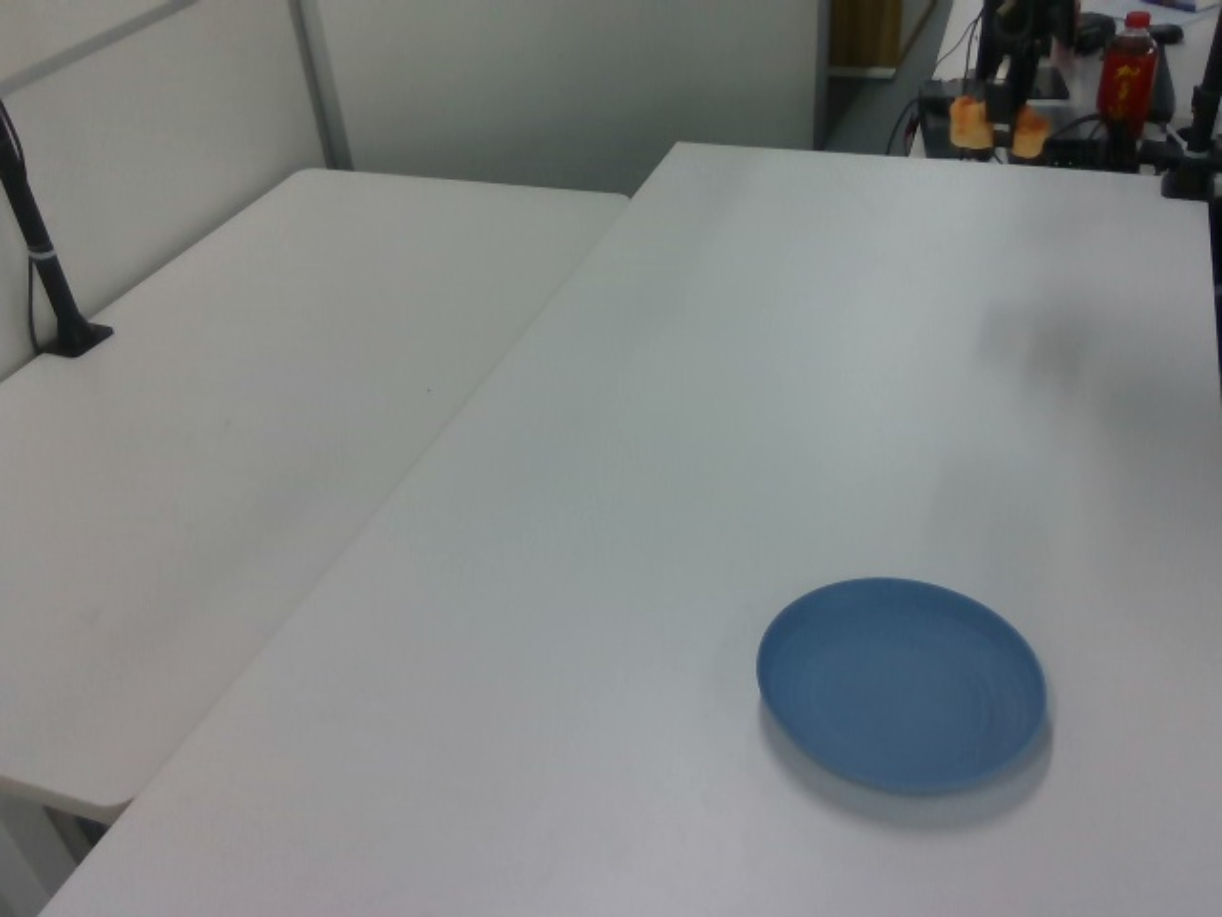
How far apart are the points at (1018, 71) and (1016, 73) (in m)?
0.003
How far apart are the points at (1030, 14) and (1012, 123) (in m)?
0.126
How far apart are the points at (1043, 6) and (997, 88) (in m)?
0.086
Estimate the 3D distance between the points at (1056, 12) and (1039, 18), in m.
0.026
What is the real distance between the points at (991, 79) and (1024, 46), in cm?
5.2
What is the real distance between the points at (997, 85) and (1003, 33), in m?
0.051
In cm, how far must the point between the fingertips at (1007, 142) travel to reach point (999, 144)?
1.9
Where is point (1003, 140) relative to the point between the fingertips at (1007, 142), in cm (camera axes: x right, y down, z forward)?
-1.0, 0.3, -1.9
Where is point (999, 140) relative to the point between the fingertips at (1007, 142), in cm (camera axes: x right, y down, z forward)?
-1.4, 0.3, -1.8
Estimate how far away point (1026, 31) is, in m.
1.172
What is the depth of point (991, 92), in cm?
120.1
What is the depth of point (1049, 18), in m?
1.168
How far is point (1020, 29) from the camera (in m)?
1.171
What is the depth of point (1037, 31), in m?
1.172
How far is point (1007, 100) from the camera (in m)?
1.203
